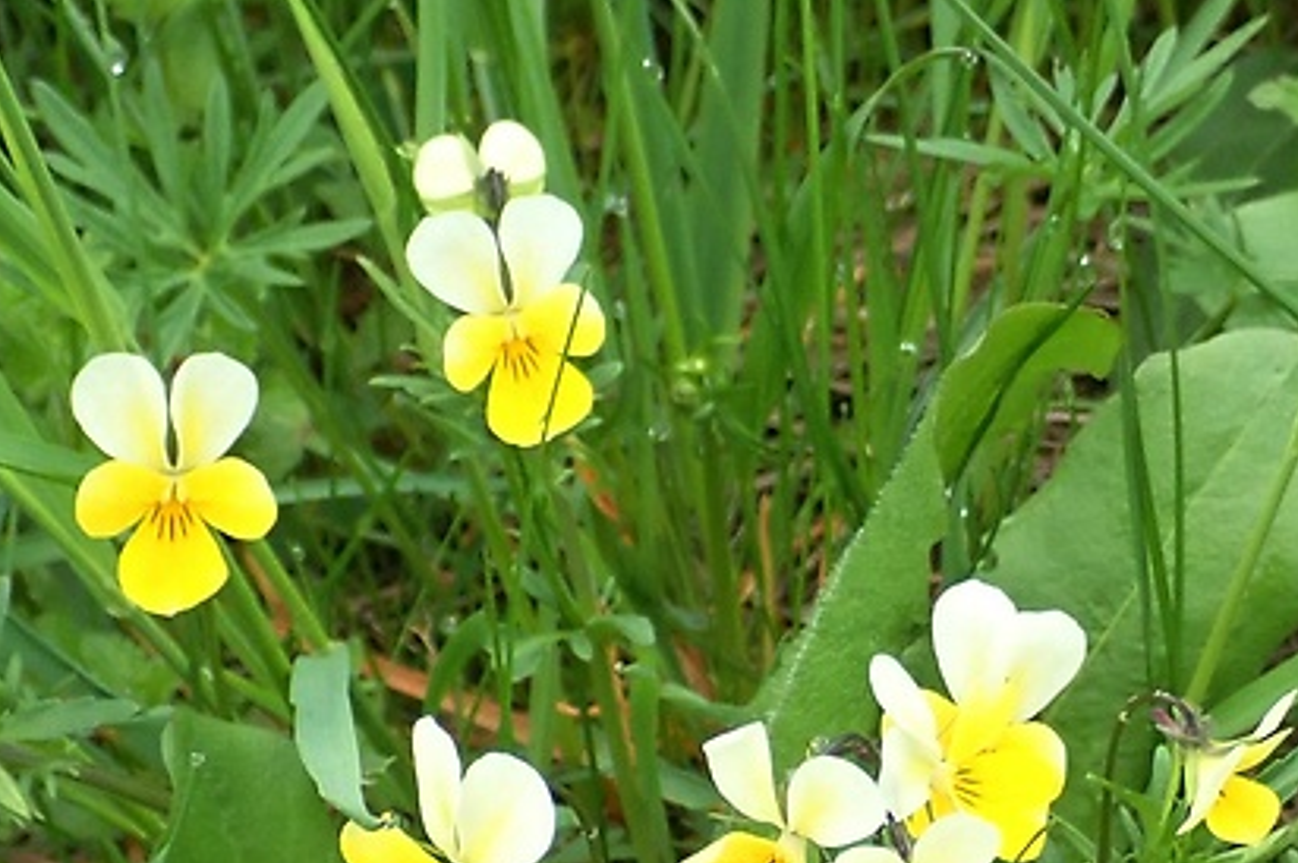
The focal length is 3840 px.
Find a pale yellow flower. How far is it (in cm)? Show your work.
Location: (168, 474)
Opposite edges: (146, 360), (184, 609)
Apparent size = sqrt((184 - 146)**2 + (609 - 360)**2) = 252 px
Actual size ~ 2.2 cm
Distance = focal length * actual size / apparent size = 3840 * 2.2 / 252 = 33.5 cm
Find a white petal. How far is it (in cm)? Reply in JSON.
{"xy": [436, 785], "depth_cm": 31.0}
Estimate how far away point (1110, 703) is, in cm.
39.4
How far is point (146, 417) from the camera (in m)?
0.336
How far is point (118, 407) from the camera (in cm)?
33.5
